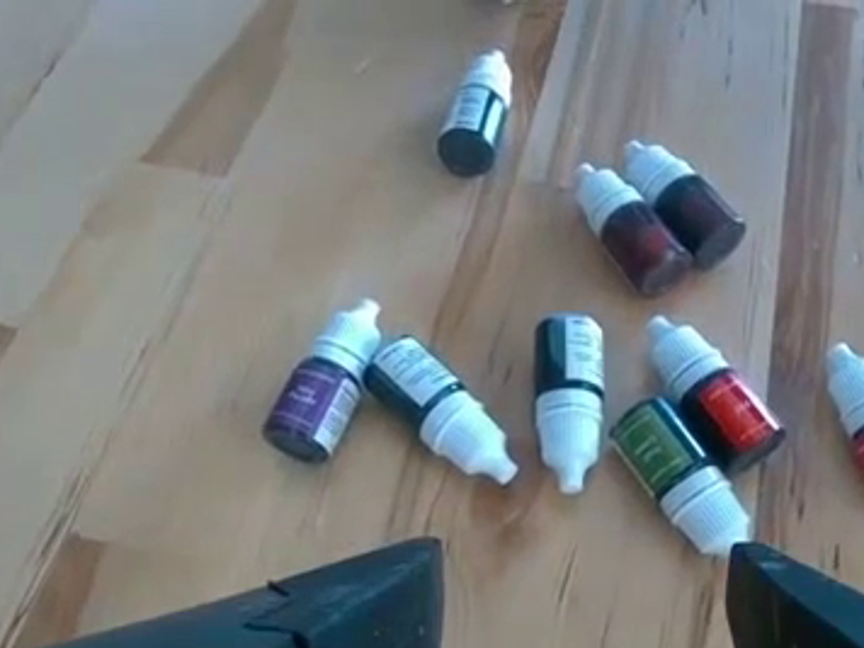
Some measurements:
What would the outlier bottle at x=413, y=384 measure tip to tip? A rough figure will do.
5 cm
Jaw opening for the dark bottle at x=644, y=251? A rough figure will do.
2 cm
